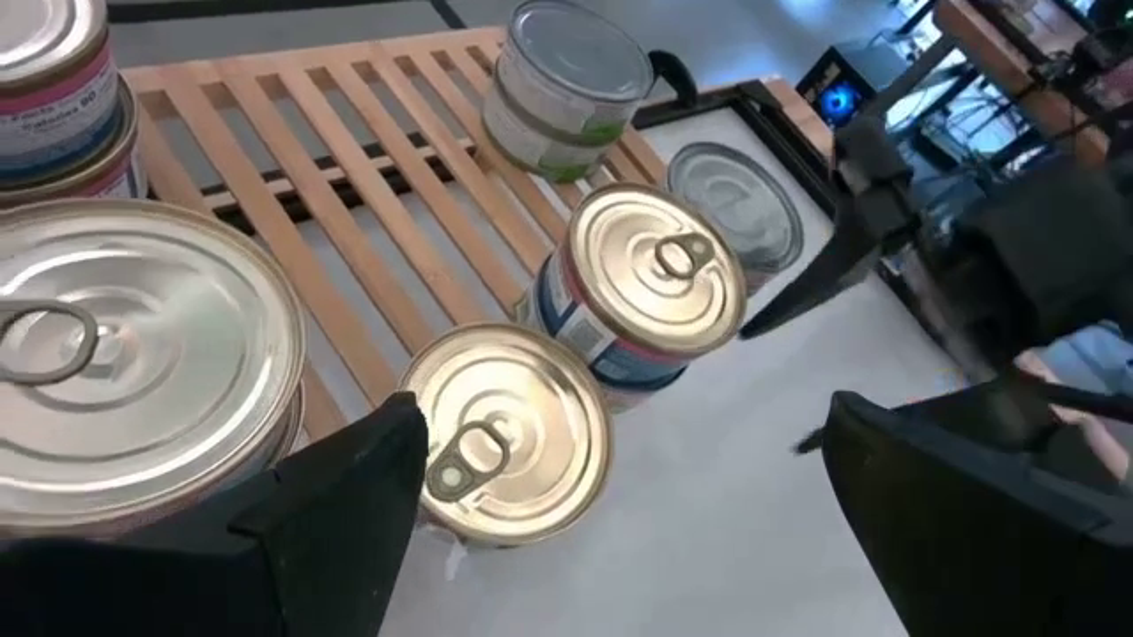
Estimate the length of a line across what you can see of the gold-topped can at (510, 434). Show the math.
True size: about 8.5 cm
Edge pixels: (490, 323), (530, 543)
Size in pixels = sqrt((530 - 490)^2 + (543 - 323)^2) = 224 px
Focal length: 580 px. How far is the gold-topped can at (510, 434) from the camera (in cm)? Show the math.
Depth = focal length * true size / size in pixels = 580 * 8.5 / 224 = 22.0 cm
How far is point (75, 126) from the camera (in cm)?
18.2
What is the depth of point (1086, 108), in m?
1.63
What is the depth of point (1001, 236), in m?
0.21
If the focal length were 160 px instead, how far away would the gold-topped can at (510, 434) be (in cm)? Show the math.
Depth = focal length * true size / size in pixels = 160 * 8.5 / 224 = 6.1 cm
